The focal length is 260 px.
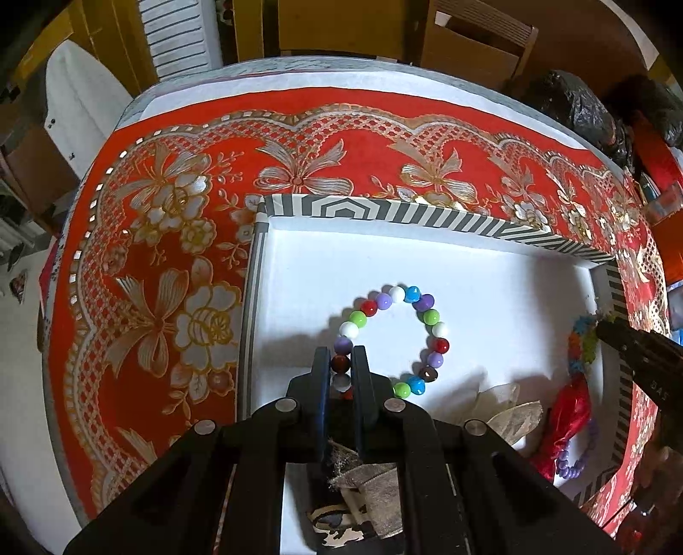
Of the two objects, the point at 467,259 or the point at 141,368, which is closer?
the point at 141,368

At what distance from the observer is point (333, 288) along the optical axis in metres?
0.149

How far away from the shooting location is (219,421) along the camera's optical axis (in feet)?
0.397

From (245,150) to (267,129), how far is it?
1.20 inches

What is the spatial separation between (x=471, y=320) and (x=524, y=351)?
5.4 cm

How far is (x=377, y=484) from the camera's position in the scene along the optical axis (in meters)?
0.076

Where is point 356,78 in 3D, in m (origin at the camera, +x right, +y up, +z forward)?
(0.016, 0.238, 0.231)

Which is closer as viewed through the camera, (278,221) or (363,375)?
(363,375)

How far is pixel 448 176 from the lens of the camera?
194 millimetres

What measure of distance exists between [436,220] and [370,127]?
121 millimetres

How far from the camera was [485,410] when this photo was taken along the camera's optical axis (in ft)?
0.434

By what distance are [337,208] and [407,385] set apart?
10.3 cm

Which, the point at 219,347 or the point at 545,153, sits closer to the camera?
the point at 219,347

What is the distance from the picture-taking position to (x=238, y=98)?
20.1cm

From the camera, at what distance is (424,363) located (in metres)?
0.142

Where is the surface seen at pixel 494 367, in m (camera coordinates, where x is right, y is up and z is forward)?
(0.101, -0.053, 0.146)

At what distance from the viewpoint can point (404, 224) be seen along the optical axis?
150 mm
